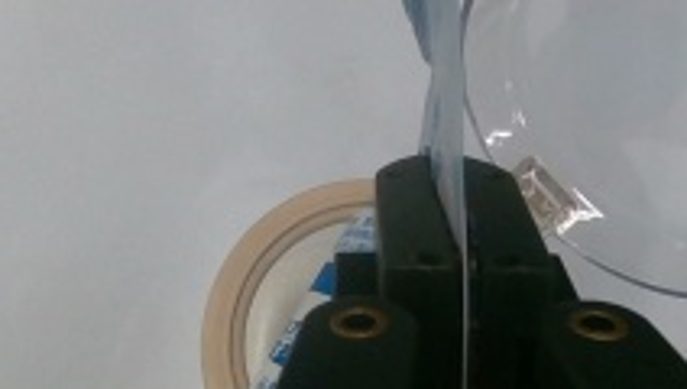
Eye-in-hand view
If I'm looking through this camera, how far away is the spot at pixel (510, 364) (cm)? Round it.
around 8 centimeters
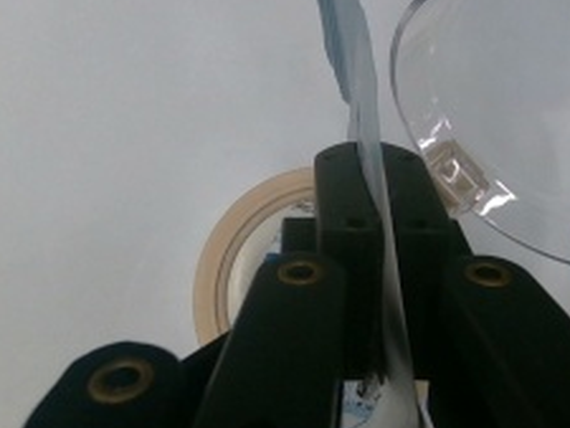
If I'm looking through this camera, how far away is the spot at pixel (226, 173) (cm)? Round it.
around 26 centimeters
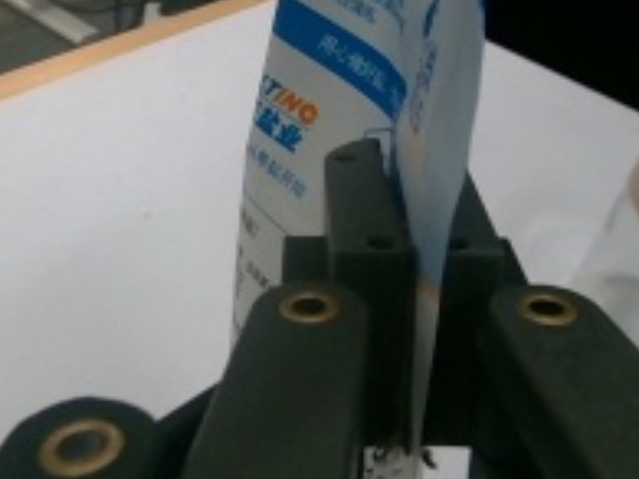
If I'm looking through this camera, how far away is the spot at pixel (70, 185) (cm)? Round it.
around 37 centimeters
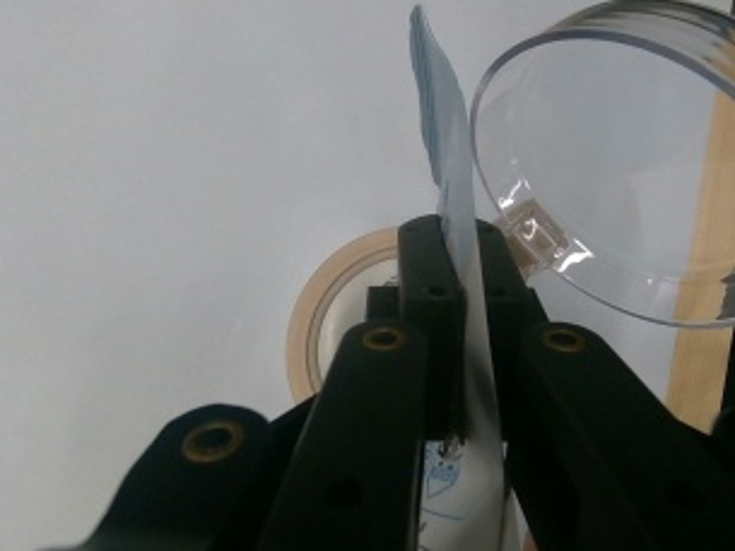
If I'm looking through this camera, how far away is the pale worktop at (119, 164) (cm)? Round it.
around 26 centimeters
